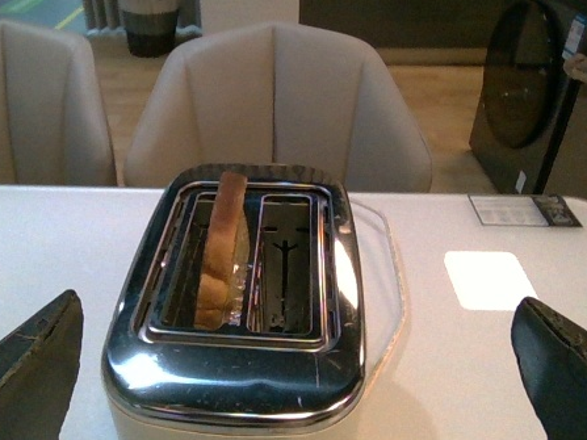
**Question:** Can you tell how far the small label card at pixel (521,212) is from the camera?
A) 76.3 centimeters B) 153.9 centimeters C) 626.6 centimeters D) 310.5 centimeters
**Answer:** A) 76.3 centimeters

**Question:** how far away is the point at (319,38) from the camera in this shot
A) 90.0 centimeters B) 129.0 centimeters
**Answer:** A) 90.0 centimeters

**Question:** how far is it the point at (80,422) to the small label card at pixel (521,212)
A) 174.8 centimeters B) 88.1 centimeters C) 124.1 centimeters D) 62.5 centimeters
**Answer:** D) 62.5 centimeters

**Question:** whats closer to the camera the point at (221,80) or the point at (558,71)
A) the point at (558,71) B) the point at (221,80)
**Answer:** B) the point at (221,80)

